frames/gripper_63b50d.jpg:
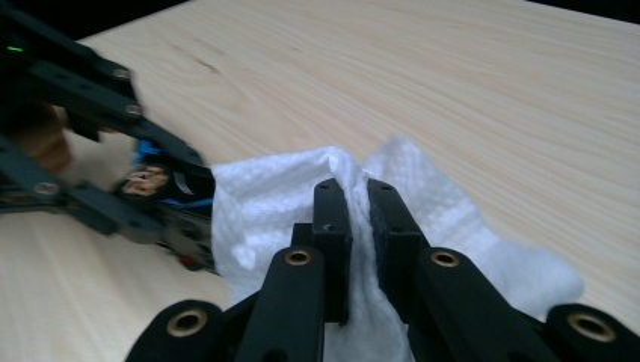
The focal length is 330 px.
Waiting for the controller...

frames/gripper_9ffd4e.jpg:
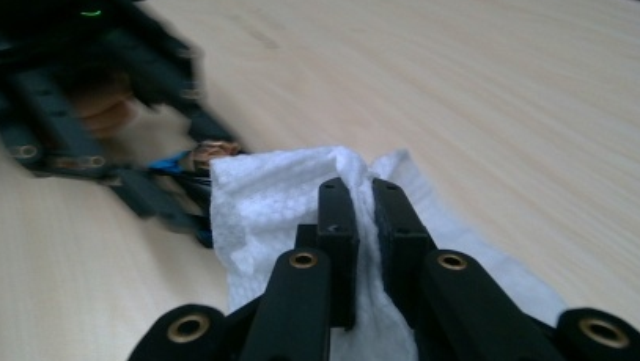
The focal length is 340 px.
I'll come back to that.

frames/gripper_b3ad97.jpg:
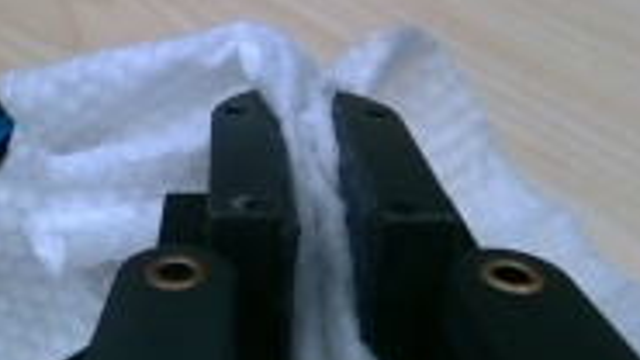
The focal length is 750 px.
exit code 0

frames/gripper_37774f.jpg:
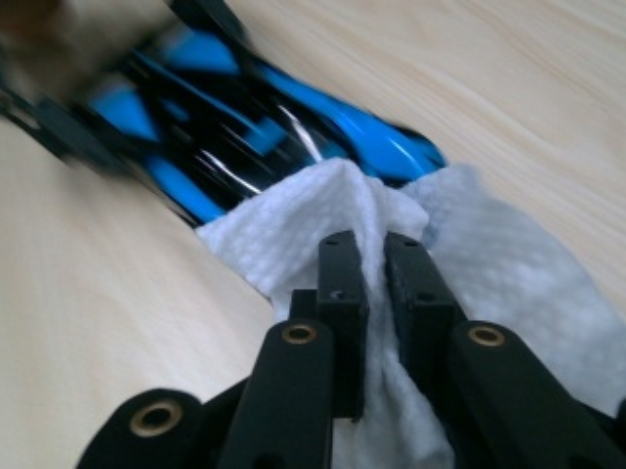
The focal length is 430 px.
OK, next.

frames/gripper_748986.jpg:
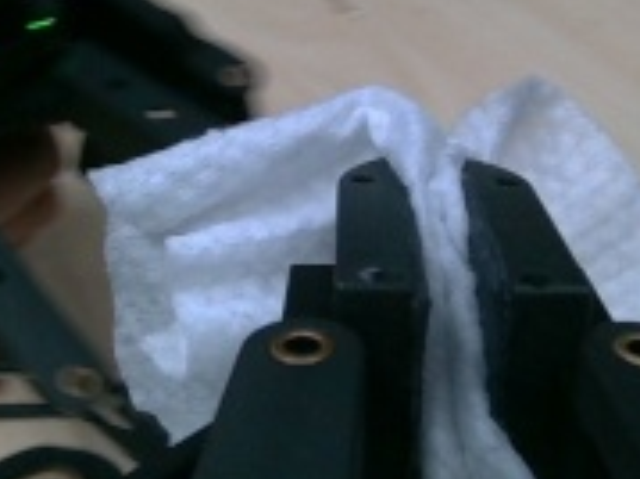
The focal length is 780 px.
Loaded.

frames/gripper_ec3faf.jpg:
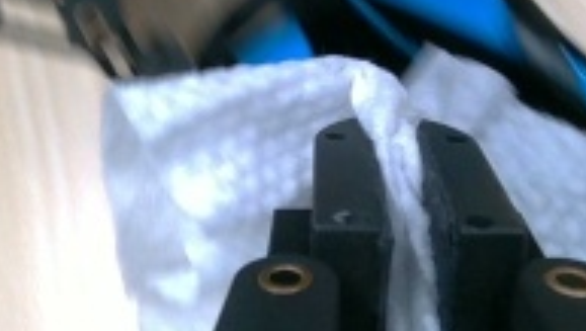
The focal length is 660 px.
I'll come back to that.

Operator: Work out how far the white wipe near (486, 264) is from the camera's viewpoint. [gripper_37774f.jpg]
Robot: 10.3 centimetres
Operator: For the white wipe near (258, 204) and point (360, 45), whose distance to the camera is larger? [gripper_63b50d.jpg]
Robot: point (360, 45)
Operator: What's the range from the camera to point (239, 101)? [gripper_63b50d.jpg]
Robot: 28.6 centimetres
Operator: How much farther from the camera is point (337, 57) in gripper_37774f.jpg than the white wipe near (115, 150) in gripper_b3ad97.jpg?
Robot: 7.4 centimetres
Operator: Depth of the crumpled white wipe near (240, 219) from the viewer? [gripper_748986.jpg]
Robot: 12.4 centimetres
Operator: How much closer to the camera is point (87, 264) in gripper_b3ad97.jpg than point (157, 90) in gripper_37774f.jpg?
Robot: 5.1 centimetres
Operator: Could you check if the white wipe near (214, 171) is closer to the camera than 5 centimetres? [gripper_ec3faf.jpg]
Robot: no
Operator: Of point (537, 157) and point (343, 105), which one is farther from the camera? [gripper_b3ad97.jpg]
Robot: point (537, 157)
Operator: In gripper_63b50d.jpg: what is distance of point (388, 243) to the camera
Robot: 7.5 centimetres
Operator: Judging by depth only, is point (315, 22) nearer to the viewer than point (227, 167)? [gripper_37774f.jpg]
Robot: no
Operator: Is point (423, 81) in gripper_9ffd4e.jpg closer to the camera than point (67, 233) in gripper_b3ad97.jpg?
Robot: no
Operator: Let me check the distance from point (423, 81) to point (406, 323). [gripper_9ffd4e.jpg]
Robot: 24.0 centimetres
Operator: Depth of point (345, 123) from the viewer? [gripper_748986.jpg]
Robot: 12.5 centimetres
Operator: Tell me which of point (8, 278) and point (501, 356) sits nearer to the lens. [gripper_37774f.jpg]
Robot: point (501, 356)
